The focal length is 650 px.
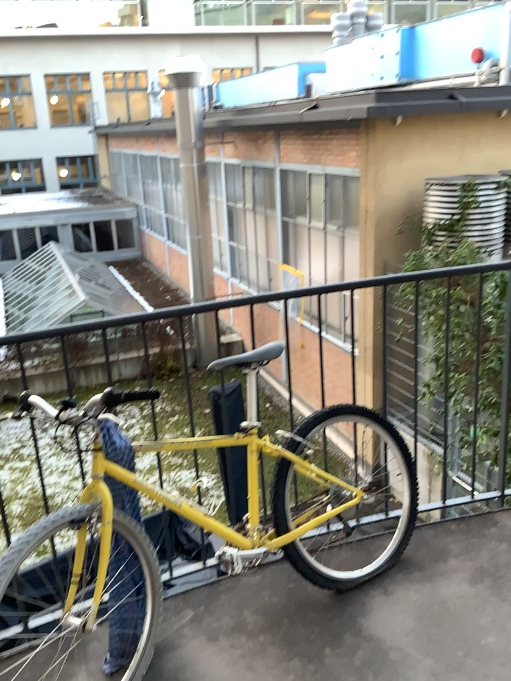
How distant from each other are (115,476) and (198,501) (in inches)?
12.6

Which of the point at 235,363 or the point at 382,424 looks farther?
the point at 382,424

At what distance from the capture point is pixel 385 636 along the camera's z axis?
207cm

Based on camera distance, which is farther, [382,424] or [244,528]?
[382,424]

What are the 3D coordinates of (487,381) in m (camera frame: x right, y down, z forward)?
(0.90, 0.16, 2.57)

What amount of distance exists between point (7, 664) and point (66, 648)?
0.15 metres

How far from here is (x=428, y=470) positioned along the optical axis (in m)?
2.67

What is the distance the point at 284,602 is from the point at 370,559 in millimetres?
393

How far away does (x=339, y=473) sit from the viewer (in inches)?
93.5

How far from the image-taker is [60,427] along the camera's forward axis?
72.5 inches

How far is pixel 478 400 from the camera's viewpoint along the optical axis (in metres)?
2.59

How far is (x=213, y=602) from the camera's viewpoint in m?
2.24

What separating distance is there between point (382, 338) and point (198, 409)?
755mm

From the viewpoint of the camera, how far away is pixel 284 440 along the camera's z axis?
7.54 feet

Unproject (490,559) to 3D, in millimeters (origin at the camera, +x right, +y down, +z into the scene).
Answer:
(856, 801, 2406)

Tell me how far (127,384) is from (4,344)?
0.39m

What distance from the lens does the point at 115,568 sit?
71.7 inches

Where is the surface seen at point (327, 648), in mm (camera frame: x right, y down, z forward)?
(222, 956, 2030)

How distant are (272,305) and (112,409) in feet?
2.18

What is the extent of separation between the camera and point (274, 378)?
7.57 ft
